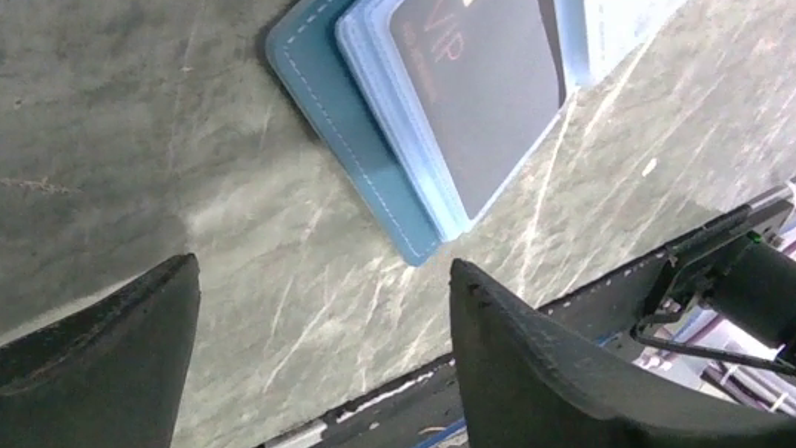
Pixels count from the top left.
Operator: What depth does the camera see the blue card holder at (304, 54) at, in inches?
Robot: roughly 5.2 inches
